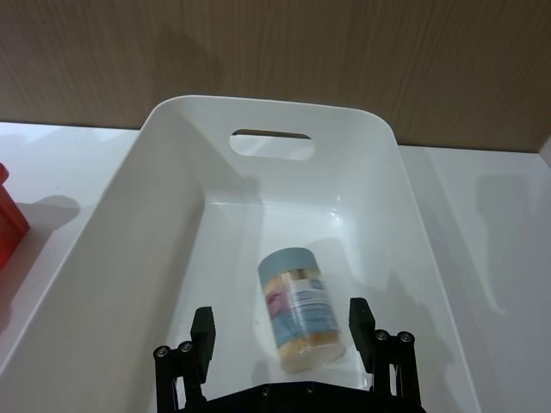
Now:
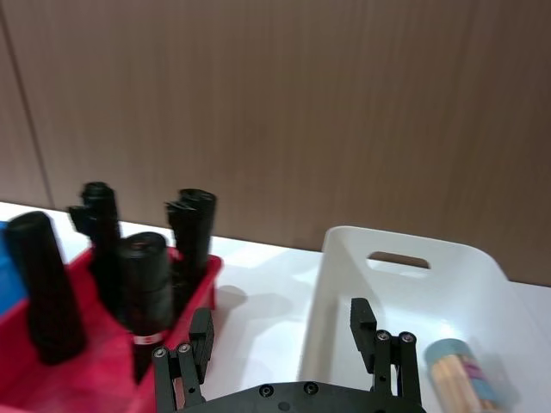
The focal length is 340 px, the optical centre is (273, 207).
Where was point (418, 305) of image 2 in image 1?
[304, 192]
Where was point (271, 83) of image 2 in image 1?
out of view
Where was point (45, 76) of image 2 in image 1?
out of view
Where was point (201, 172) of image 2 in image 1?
out of view
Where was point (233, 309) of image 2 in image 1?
[56, 229]
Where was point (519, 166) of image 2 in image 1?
out of view
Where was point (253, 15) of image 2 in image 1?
out of view
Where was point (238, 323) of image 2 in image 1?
[59, 248]
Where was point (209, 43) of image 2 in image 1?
out of view
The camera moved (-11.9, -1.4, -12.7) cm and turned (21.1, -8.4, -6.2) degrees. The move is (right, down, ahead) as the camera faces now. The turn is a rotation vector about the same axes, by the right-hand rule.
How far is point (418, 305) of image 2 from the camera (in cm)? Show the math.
Match in image 1: (304, 192)
Lens distortion: small
Corrected for the turn = (304, 192) rotated by (-21.1, 8.4, 6.2) degrees = (353, 329)
Disparity in x = 353 - 418 = -65 px
Pixels from centre = 353 - 273 = 80 px
Depth = (focal length * move right - pixels from centre * move ahead) / disparity = (340 * (-11.9) - 80 * (-12.7)) / (-65) = (-4046 - (-1016)) / (-65) = -3030 / (-65) = 46.6 cm
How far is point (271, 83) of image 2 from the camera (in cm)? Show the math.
Match in image 1: out of view, so can't triangulate
Estimated depth: about 49.8 cm
